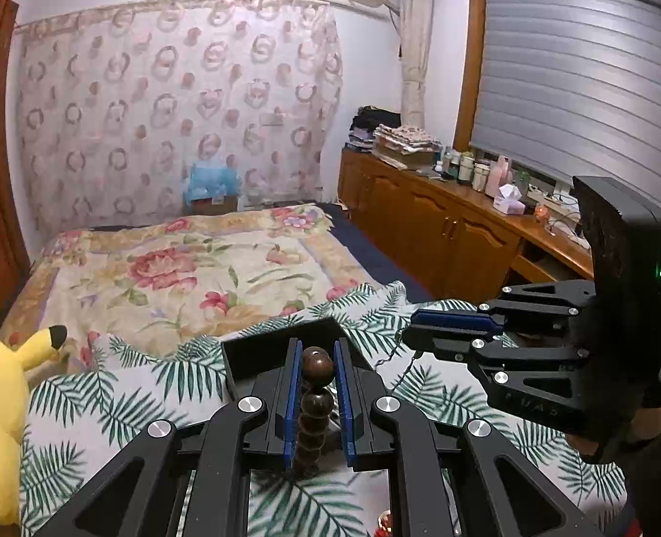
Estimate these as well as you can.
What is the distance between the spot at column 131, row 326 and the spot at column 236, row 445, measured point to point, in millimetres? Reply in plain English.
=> Around 812 mm, point to point.
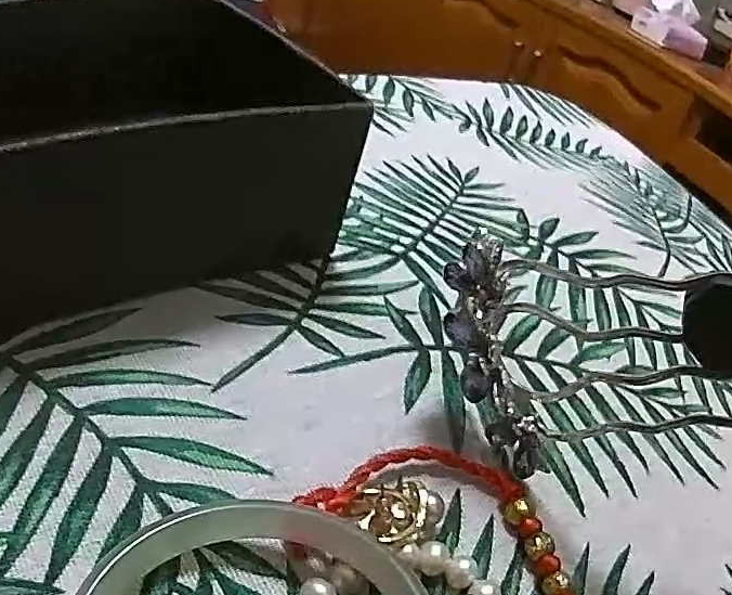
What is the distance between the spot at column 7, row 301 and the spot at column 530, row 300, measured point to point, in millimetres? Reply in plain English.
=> Around 172 mm, point to point.
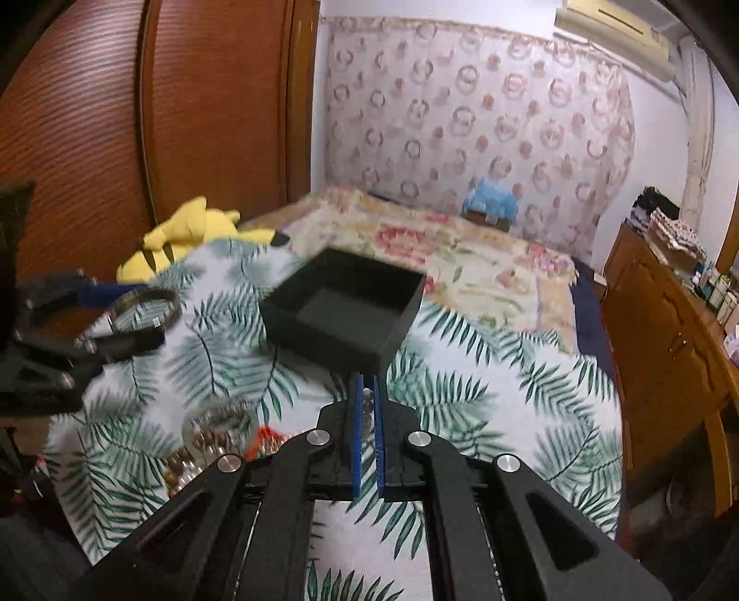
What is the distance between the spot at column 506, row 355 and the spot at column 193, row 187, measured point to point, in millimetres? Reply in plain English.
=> Around 1125 mm, point to point.
